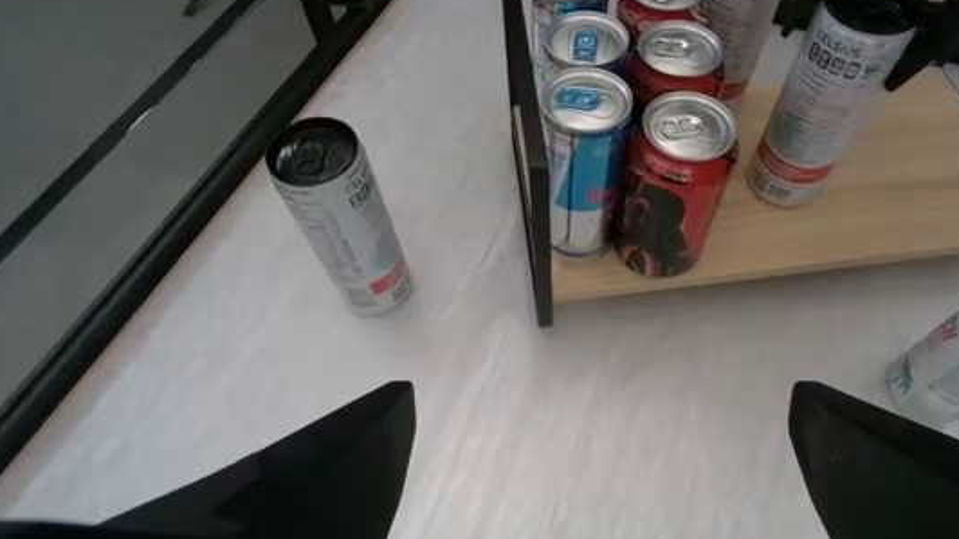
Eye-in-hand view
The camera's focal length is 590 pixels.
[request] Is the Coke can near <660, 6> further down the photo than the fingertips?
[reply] no
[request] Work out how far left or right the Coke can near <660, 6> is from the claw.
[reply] right 6.6 centimetres
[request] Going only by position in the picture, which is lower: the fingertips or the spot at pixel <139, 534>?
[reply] the spot at pixel <139, 534>
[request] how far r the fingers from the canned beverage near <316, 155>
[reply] 28.8 centimetres
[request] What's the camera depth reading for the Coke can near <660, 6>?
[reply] 38.7 centimetres
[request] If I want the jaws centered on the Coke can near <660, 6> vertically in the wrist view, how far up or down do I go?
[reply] up 10.9 centimetres
